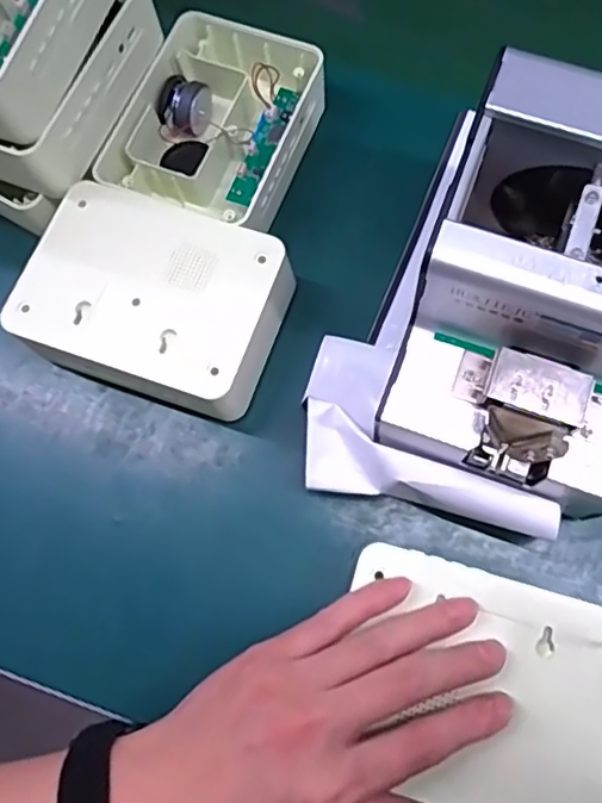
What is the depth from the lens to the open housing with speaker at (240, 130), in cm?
44.8
